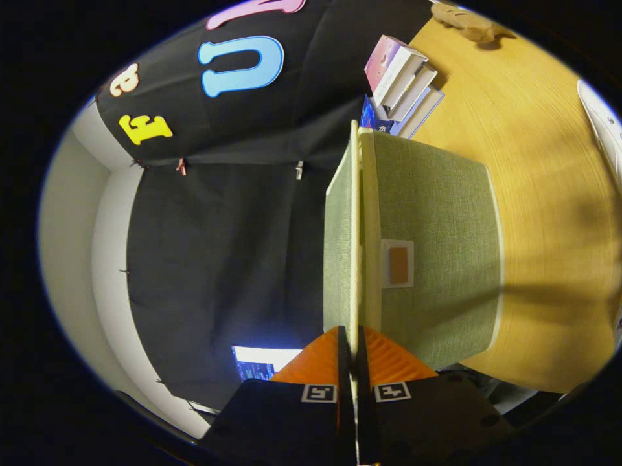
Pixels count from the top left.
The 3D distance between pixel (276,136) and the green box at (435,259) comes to 0.981 m.
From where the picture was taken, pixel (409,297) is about 0.147 m away.
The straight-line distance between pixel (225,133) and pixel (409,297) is 1.061 m.
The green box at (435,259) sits 0.155 m from the camera.
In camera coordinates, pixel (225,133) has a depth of 0.861 m.
